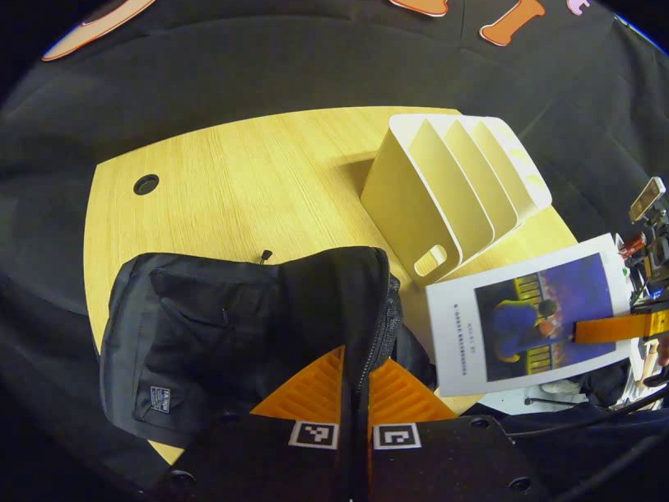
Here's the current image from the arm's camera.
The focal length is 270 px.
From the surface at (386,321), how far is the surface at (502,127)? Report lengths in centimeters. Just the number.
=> 54.6
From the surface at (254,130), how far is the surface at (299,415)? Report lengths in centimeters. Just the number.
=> 60.0
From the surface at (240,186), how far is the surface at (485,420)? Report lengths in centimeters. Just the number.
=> 48.6
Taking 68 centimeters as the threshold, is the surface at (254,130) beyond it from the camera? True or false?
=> false
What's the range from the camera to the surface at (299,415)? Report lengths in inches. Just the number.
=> 3.0
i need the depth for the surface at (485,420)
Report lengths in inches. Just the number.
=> 2.3
